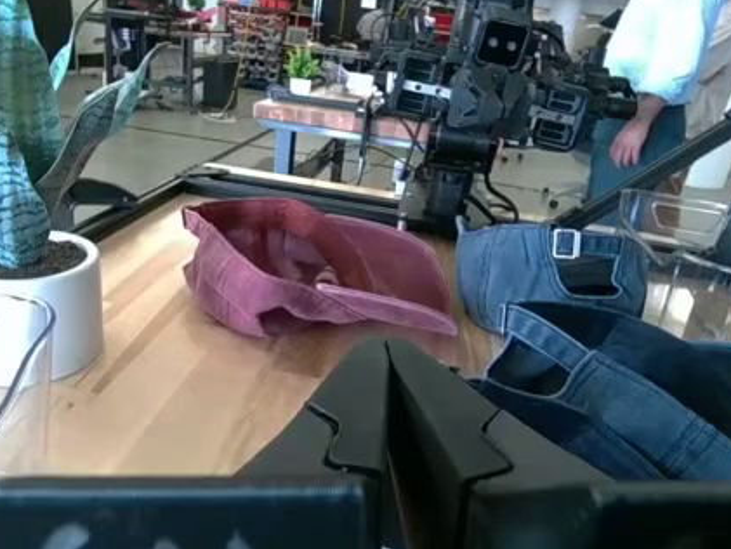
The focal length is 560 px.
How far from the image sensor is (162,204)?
711mm

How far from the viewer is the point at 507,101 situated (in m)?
0.540

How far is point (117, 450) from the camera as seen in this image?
0.308 m

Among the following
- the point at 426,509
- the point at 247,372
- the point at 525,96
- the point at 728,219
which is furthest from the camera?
the point at 728,219

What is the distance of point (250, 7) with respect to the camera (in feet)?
13.035

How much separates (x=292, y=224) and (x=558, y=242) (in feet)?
0.838

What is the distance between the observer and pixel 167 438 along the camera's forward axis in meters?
0.322

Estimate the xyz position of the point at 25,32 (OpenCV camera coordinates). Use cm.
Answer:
(-19.8, -14.1, 31.5)

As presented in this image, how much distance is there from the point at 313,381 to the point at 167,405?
0.099 meters

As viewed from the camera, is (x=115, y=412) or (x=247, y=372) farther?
(x=247, y=372)

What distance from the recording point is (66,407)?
33.2 cm

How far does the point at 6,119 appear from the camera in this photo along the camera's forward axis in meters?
0.310

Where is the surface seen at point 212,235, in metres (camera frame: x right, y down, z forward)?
(-0.123, -0.032, 0.448)

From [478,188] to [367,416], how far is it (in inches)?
28.83

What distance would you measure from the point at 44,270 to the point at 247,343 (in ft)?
0.489

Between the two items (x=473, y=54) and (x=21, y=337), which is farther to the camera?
(x=473, y=54)

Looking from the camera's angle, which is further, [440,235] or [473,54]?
[440,235]

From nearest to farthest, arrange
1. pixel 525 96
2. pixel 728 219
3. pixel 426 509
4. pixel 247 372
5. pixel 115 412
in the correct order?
1. pixel 426 509
2. pixel 115 412
3. pixel 247 372
4. pixel 525 96
5. pixel 728 219

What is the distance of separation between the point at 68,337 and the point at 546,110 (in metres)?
0.480

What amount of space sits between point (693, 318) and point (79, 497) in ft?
2.119

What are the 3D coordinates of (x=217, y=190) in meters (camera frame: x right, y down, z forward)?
(-0.206, -0.117, 0.775)

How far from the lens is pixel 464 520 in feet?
0.206

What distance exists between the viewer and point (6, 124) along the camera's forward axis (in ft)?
1.020
